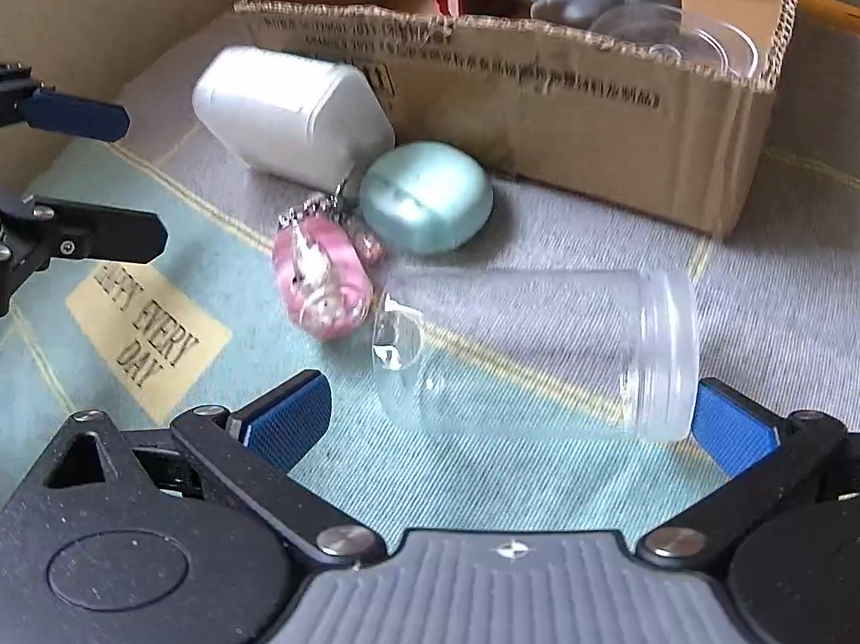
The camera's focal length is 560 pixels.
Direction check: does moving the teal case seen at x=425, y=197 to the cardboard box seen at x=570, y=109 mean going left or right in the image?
Right.
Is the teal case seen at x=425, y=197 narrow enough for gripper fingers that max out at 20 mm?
No.
